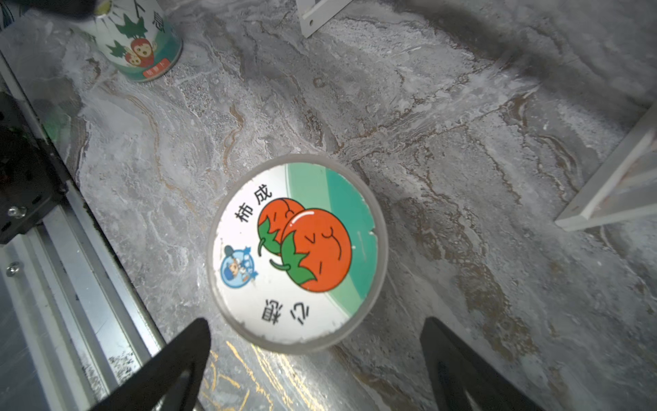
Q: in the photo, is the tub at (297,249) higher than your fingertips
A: Yes.
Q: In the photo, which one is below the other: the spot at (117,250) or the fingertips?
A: In the photo, the fingertips are below the spot at (117,250).
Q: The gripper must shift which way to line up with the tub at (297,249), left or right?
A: Confirmed: left.
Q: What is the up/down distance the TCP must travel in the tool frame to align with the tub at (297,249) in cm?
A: Roughly 2.5 cm up.
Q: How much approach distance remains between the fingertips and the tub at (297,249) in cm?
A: Still 1.9 cm.
